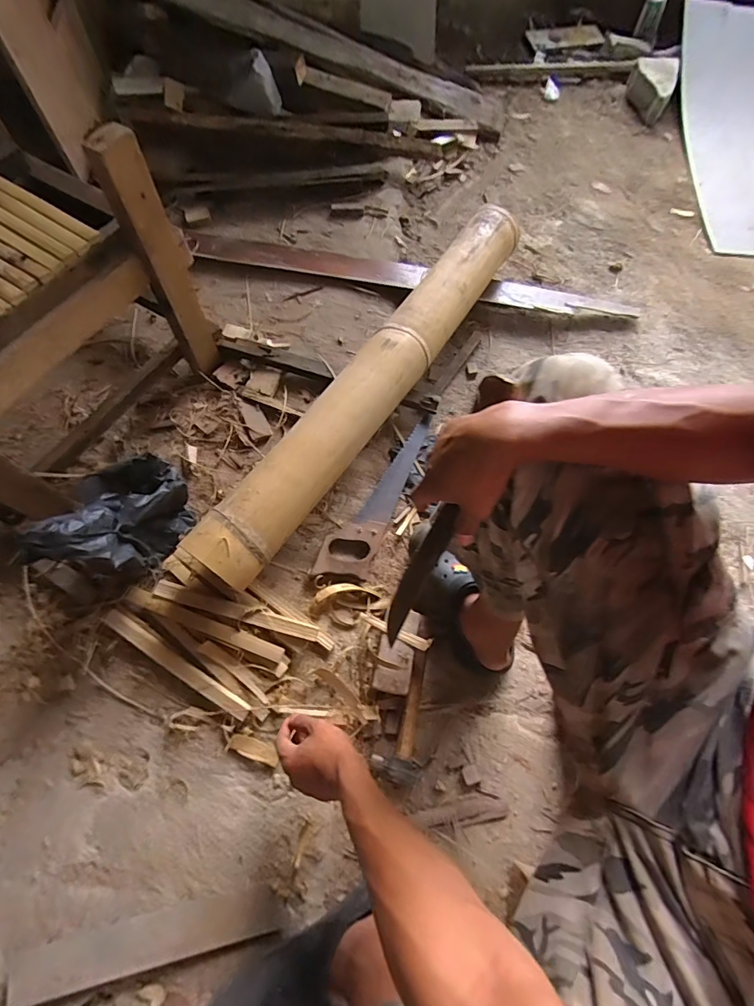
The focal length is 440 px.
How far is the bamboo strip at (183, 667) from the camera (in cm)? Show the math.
Edges: (108, 612), (247, 717)
Actual size parallel to the image plane: about 27.0 cm
Size in pixels = sqrt((247 - 108)^2 + (717 - 612)^2) = 174 px
Distance from the camera = focal length * actual size / size in pixels = 440 * 27.0 / 174 = 68.3 cm
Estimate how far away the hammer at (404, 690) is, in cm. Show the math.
Edges: (412, 613), (399, 788)
Actual size parallel to the image plane: about 28.4 cm
Size in pixels = sqrt((412 - 399)^2 + (788 - 613)^2) = 175 px
Distance from the camera = focal length * actual size / size in pixels = 440 * 28.4 / 175 = 71.4 cm
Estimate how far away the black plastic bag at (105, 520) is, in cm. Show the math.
Edges: (32, 560), (156, 456)
Actual size parallel to the image plane: about 24.5 cm
Size in pixels = sqrt((156 - 32)^2 + (560 - 456)^2) = 162 px
Distance from the camera = focal length * actual size / size in pixels = 440 * 24.5 / 162 = 66.5 cm
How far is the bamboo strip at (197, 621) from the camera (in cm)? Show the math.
Edges: (129, 594), (284, 660)
Actual size parallel to the image plane: about 26.7 cm
Size in pixels = sqrt((284 - 129)^2 + (660 - 594)^2) = 168 px
Distance from the camera = focal length * actual size / size in pixels = 440 * 26.7 / 168 = 69.9 cm
